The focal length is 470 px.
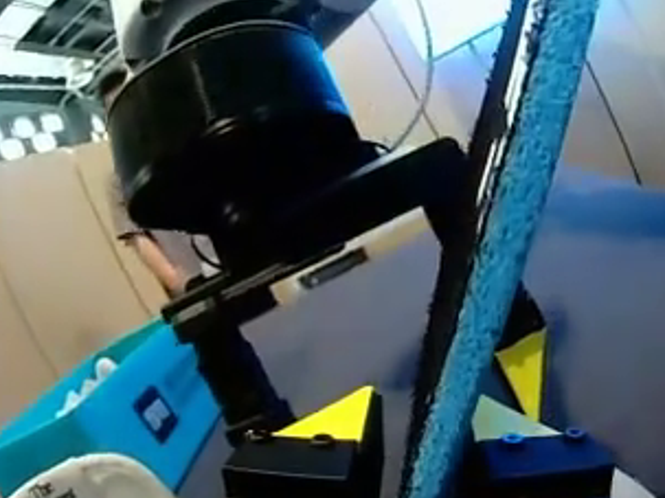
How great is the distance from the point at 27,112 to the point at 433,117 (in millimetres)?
6354

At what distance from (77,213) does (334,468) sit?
8.859 feet

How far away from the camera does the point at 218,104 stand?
13.2cm

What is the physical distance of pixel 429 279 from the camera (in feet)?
2.211

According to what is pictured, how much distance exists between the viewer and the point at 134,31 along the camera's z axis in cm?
16.3

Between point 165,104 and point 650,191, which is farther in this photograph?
point 650,191

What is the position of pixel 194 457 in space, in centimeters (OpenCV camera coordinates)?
(-17.4, 24.8, 50.1)

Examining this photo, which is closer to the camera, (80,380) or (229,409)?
(229,409)

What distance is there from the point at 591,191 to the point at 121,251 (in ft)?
8.391

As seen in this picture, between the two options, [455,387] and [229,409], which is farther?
[229,409]

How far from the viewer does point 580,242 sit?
48.4cm

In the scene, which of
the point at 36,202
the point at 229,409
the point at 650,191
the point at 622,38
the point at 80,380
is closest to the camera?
the point at 229,409

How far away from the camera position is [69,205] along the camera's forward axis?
90.81 inches

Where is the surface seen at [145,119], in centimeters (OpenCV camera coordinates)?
(-6.1, -4.0, 13.7)

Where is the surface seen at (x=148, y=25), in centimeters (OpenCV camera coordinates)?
(-7.8, -8.6, 16.1)

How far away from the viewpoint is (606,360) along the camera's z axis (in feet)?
0.921

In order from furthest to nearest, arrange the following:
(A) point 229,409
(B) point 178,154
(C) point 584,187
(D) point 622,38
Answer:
(D) point 622,38 → (C) point 584,187 → (A) point 229,409 → (B) point 178,154

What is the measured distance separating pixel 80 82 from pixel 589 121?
7.256 metres

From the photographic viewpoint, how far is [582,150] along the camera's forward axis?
1.891 meters

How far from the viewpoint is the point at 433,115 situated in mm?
2132

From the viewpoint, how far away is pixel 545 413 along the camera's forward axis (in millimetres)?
275

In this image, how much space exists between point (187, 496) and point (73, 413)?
0.144m

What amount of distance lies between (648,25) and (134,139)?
2356mm
